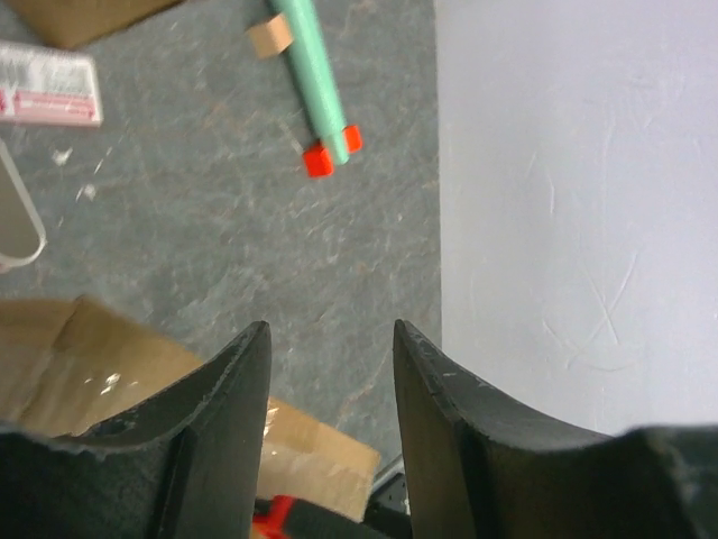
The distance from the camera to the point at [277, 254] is 0.447 meters.
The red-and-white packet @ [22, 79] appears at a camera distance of 0.245 meters.
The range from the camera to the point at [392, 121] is 0.646 meters.
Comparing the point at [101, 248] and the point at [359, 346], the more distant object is the point at [359, 346].
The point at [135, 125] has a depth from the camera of 0.318 meters.
